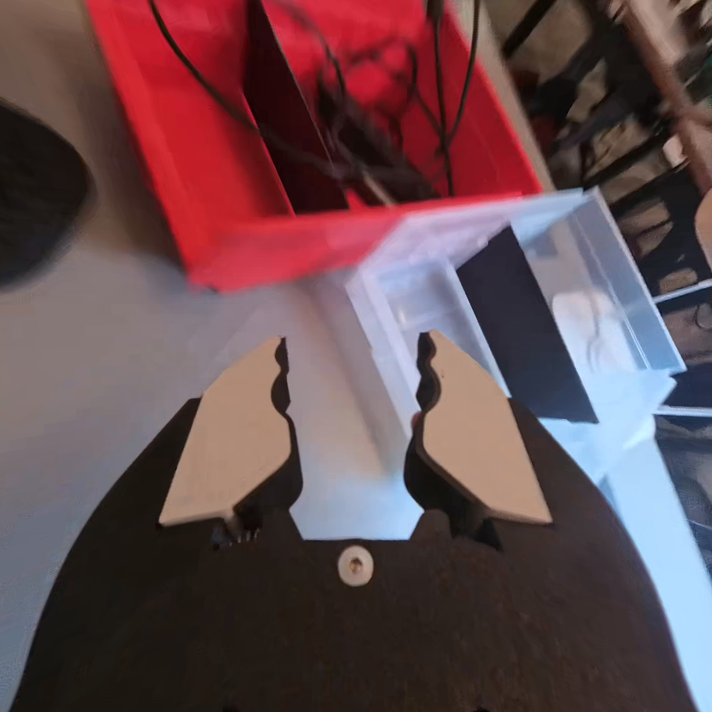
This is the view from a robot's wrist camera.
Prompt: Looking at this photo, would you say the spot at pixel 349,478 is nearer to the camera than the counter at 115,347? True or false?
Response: False

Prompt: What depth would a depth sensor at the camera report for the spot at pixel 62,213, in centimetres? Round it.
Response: 19 cm

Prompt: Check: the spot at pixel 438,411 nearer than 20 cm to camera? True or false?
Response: True

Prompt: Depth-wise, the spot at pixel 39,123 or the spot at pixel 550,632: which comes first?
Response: The spot at pixel 550,632

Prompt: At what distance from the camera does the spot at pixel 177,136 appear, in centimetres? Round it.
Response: 24 cm

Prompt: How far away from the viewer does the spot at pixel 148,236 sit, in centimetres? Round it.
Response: 22 cm

